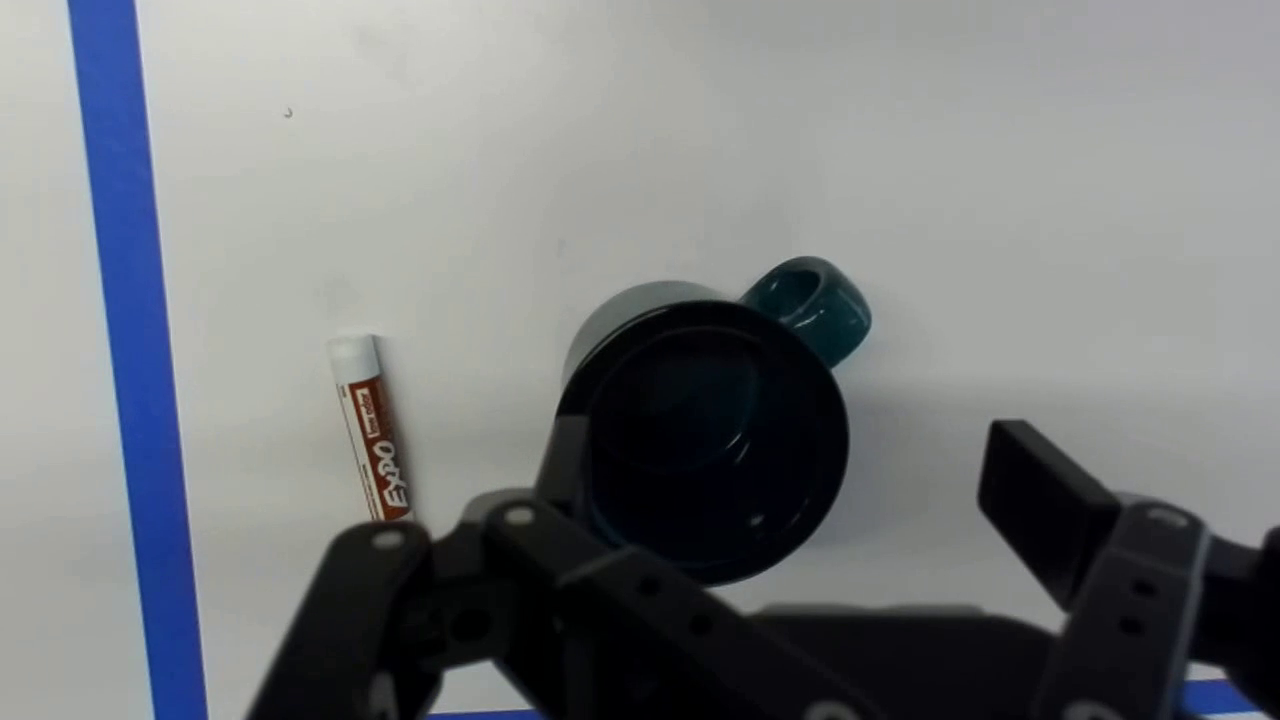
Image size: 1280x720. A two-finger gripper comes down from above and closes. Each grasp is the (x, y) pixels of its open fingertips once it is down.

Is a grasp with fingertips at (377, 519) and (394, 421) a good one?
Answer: No

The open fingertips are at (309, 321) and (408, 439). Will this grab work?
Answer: No

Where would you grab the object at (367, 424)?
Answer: [[329, 431], [418, 415]]

